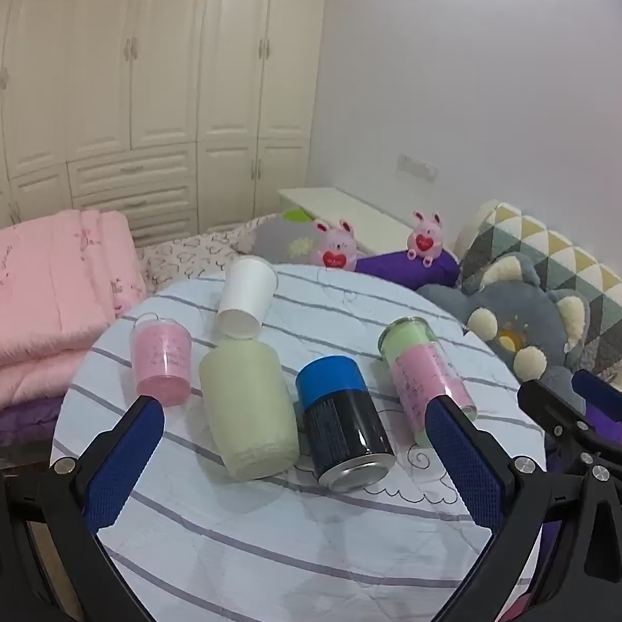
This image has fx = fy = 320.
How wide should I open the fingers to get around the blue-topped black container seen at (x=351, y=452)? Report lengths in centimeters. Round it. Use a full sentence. The blue-topped black container seen at (x=351, y=452) is roughly 6 centimeters across.
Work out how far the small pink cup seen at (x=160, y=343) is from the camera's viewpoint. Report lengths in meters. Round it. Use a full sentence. From the viewpoint of this photo, the small pink cup seen at (x=160, y=343) is 0.28 meters away.
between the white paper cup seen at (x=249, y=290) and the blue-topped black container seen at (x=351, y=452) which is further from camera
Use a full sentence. Looking at the white paper cup seen at (x=249, y=290) and the blue-topped black container seen at (x=351, y=452), the one further back is the white paper cup.
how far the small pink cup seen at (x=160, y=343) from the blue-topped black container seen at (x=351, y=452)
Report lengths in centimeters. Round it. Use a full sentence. The straight-line distance between the small pink cup seen at (x=160, y=343) and the blue-topped black container seen at (x=351, y=452) is 20 centimeters.
